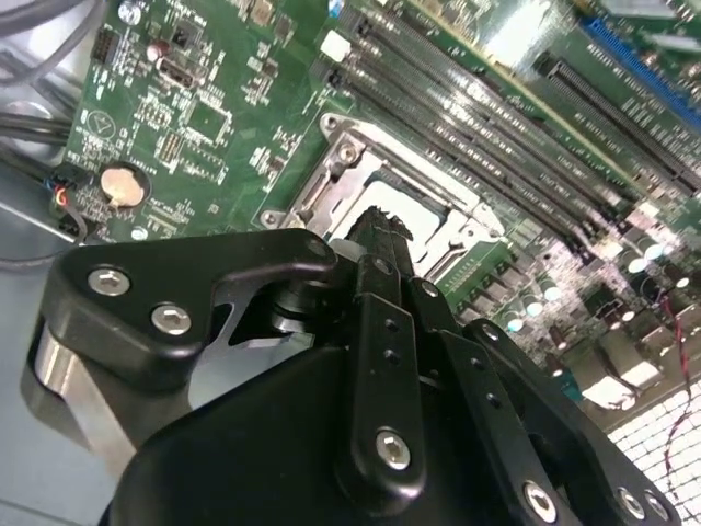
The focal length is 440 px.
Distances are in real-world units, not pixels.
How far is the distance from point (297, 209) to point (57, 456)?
0.431ft

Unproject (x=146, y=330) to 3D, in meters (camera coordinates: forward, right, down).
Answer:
(0.066, -0.031, 0.011)

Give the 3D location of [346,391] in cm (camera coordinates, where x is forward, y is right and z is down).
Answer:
(7.4, 0.0, 2.2)

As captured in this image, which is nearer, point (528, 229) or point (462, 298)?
point (528, 229)

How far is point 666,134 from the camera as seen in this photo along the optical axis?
0.182 metres

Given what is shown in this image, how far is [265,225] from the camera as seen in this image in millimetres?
214

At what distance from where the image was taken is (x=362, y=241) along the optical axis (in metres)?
0.147

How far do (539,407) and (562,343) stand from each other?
0.154 m

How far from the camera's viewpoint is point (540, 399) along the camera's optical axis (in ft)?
0.322

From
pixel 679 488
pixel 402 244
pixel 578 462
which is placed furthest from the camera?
pixel 679 488

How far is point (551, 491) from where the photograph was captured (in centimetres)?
6.7

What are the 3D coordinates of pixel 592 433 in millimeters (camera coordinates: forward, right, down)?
(92, 52, 37)

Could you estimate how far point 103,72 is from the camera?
0.180 meters

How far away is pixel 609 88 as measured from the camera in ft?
0.568

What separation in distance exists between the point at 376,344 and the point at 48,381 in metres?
0.057

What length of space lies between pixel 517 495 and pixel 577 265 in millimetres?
185

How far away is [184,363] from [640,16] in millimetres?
149

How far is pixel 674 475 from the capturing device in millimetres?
198

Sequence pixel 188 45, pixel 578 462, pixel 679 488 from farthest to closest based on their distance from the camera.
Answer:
1. pixel 679 488
2. pixel 188 45
3. pixel 578 462

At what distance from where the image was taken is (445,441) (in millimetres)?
77

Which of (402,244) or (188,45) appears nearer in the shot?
(402,244)

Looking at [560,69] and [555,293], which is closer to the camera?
[560,69]

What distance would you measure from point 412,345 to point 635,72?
0.154 meters
